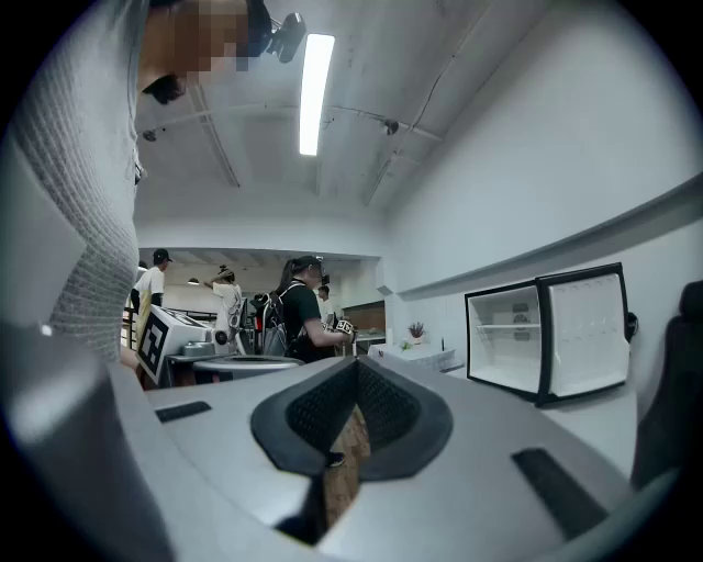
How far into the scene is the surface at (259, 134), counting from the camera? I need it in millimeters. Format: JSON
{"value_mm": 1558}

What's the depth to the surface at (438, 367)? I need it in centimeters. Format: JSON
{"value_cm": 134.4}

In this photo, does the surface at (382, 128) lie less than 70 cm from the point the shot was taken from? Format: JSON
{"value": false}

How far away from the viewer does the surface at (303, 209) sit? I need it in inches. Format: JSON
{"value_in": 103.1}

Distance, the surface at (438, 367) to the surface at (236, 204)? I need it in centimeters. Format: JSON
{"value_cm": 359.4}

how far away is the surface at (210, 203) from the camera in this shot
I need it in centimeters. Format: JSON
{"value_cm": 220.8}

